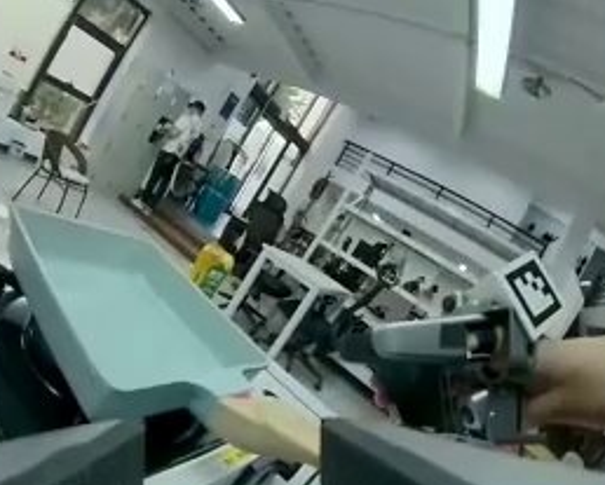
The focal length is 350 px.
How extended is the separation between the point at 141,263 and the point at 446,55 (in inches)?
117.08

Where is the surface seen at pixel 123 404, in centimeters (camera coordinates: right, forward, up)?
(-8.1, 14.1, -7.6)

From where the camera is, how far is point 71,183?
235.0 centimetres

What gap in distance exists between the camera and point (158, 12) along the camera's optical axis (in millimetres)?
3703

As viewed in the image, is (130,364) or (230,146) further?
(230,146)

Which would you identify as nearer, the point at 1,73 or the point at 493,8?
the point at 493,8

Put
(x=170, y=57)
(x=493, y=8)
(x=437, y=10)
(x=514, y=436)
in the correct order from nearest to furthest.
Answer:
(x=514, y=436)
(x=493, y=8)
(x=437, y=10)
(x=170, y=57)

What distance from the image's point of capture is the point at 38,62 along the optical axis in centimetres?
292.5

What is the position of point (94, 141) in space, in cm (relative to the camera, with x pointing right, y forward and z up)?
(-248.1, 374.5, 126.8)

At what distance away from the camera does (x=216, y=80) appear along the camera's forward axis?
4.442m

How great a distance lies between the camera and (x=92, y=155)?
376.6cm

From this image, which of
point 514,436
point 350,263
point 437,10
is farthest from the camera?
point 350,263

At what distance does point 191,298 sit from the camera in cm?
30.5

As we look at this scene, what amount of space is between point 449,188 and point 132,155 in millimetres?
3705

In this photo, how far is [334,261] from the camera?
335.6 cm

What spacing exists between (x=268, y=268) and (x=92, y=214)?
1.813m

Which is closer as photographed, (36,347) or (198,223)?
(36,347)

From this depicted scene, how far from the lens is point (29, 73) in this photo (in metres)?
2.898

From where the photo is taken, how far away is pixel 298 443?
15.8 cm

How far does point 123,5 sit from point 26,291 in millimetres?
4725

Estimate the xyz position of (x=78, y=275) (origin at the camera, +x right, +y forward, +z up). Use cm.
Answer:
(-18.7, 25.8, -2.8)

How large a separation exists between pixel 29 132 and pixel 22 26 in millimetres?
1154

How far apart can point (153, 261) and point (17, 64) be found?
415.8 cm
